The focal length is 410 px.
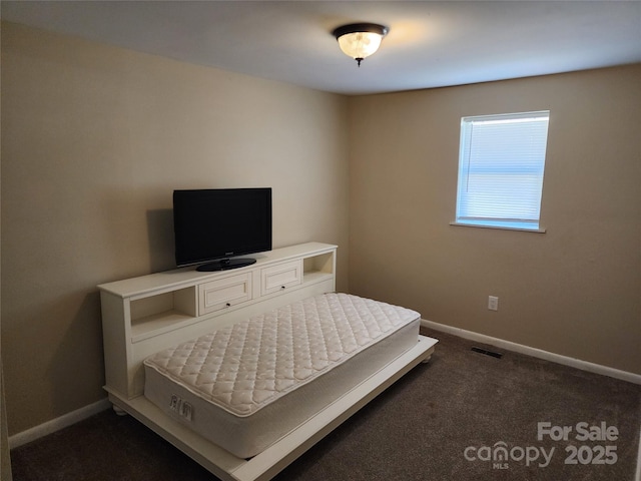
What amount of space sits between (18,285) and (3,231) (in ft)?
0.99

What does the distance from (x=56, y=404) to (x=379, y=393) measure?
1.99 m

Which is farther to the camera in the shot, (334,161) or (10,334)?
(334,161)

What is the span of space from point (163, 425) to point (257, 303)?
116cm

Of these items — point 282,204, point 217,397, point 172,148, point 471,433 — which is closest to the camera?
point 217,397

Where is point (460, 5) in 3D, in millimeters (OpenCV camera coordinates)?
(627, -1054, 1832)

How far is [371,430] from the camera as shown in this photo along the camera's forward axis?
8.09 feet

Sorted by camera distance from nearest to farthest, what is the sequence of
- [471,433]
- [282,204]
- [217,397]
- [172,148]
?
[217,397] < [471,433] < [172,148] < [282,204]

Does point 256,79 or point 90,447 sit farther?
point 256,79

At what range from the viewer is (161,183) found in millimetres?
2852

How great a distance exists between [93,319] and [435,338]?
286cm

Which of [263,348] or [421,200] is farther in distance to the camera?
[421,200]

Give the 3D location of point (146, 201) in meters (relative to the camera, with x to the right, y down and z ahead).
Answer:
(-1.18, -0.26, 2.78)

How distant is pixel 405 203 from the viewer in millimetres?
4105

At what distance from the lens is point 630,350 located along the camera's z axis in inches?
120

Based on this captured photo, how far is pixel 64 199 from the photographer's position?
7.86 ft

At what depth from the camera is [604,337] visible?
3148mm

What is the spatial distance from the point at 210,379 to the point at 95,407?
1.05 m

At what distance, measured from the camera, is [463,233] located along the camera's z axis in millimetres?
3775

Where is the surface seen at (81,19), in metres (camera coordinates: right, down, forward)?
(-1.21, -1.12, 2.07)

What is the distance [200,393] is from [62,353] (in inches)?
40.6

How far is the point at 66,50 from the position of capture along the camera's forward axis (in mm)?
2346

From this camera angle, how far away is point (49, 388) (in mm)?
2441
